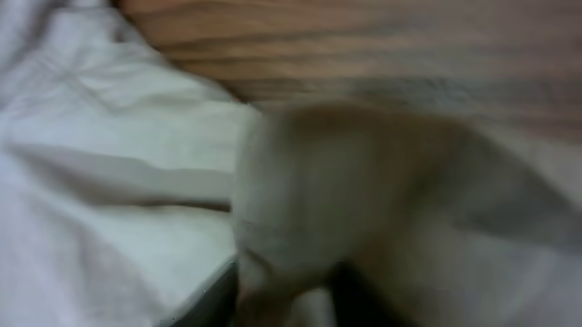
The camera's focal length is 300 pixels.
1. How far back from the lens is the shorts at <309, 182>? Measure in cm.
Somewhere near 12.0cm.
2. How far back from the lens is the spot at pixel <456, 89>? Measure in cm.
Somewhere near 12.0cm.
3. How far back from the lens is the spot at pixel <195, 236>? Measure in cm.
Somewhere near 14.6cm.
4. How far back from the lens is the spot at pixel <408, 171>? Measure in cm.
Somewhere near 11.8cm.
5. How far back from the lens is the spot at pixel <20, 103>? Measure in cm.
Somewhere near 18.8cm.
